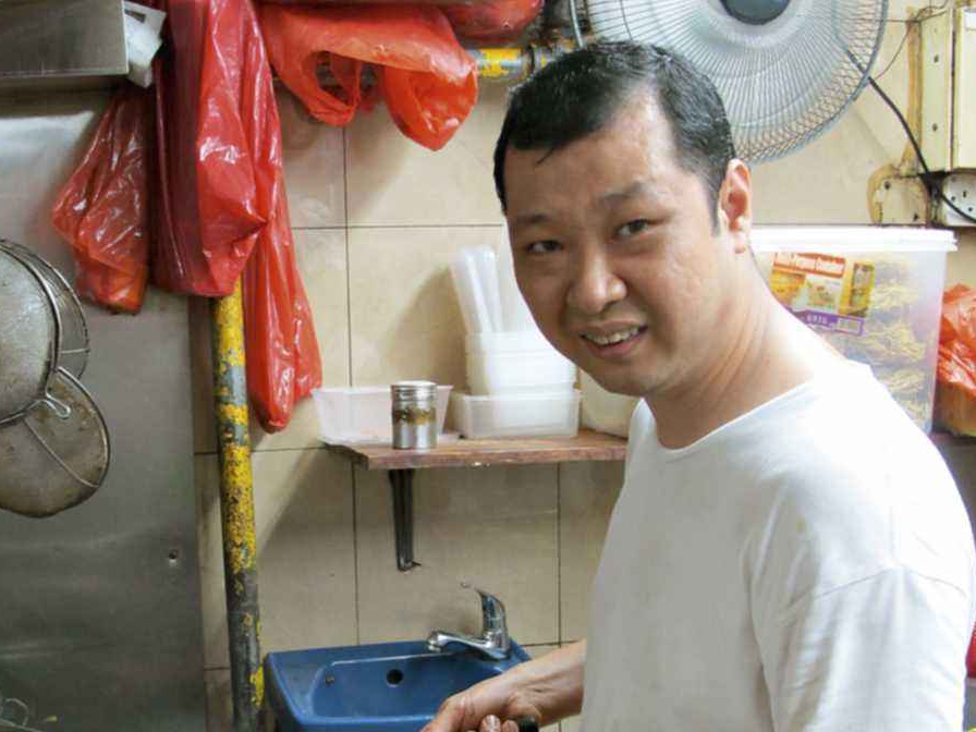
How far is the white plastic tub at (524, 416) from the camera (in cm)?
313.5
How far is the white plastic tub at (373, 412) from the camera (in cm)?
315.8
